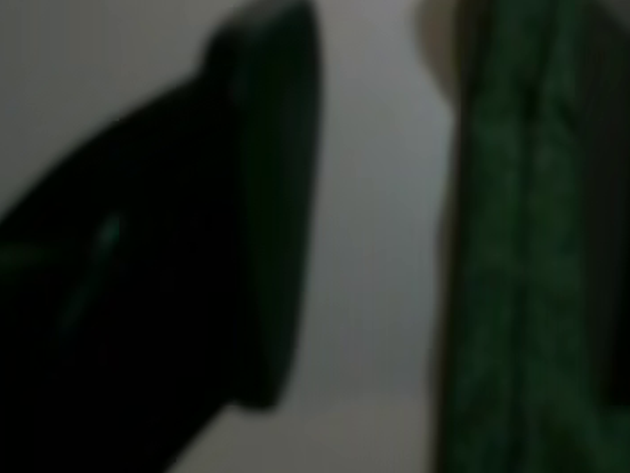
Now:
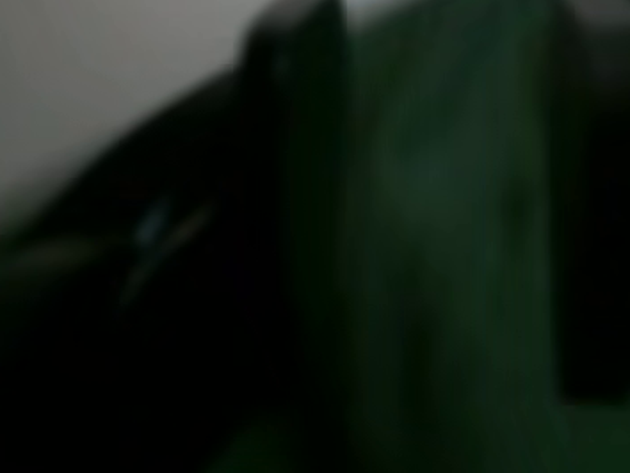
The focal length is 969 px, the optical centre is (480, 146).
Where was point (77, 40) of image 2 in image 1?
out of view
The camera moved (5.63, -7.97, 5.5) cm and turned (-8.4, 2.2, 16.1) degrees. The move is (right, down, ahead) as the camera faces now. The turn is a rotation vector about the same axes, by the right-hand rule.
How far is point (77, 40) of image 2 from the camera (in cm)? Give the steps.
Same point in image 1: out of view, so can't triangulate
Depth ≈ 17.8 cm
